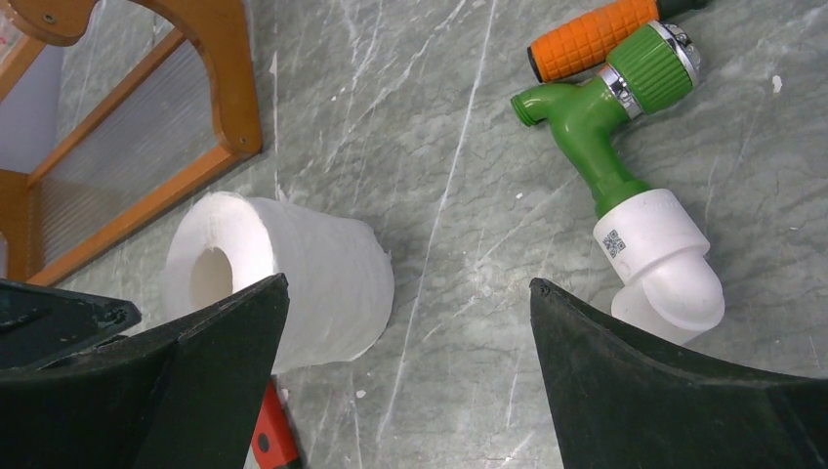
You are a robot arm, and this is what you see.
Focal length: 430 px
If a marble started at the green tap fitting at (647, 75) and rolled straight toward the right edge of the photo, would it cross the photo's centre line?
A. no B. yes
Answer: A. no
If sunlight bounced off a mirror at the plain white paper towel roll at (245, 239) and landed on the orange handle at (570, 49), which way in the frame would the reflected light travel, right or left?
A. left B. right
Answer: B. right
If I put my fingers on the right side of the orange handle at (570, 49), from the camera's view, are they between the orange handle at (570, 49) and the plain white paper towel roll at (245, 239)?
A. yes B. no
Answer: B. no
